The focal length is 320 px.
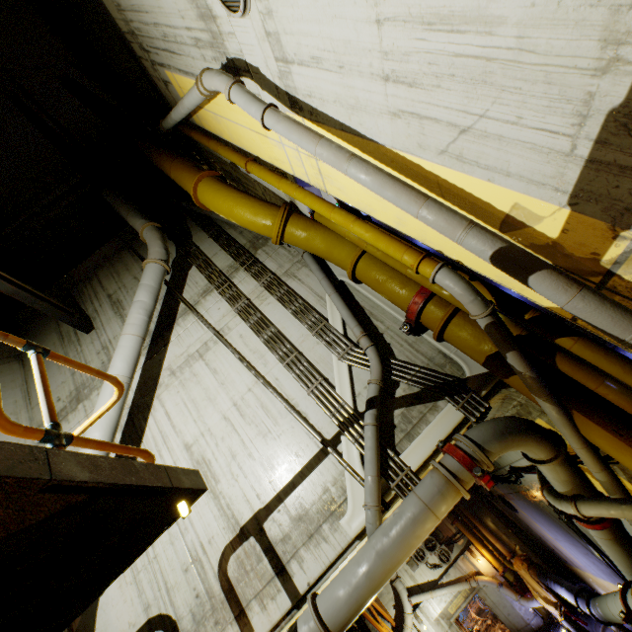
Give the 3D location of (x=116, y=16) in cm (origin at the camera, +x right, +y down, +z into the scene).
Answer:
(-467, -699, 738)

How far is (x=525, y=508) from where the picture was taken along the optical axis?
11312 millimetres

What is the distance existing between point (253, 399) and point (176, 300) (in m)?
4.03

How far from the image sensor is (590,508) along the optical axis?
4.57 meters

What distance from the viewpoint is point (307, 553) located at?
5000mm

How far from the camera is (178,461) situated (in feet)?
21.1

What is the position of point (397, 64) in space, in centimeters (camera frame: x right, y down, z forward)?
(72, -221, 278)

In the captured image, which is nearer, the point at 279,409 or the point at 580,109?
the point at 580,109

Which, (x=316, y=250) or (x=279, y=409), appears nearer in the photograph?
(x=279, y=409)

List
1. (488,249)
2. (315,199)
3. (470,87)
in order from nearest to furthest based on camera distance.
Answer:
(470,87) → (488,249) → (315,199)

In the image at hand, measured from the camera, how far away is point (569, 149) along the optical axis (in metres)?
2.24

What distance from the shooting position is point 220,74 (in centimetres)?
434

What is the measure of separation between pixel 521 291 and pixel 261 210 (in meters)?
5.26

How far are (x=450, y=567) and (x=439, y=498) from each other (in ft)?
61.6

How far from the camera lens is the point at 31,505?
172 cm

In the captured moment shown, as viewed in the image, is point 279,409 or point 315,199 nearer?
point 315,199

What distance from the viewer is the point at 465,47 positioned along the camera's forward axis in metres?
2.28

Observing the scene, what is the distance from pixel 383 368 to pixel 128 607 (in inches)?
235

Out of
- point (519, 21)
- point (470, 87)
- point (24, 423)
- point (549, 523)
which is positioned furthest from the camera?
point (549, 523)

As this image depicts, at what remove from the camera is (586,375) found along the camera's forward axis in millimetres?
3955

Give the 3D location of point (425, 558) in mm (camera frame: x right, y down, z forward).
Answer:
(6210, 13797, 17984)

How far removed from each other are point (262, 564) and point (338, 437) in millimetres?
2294

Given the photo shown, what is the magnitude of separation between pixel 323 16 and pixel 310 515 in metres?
6.57
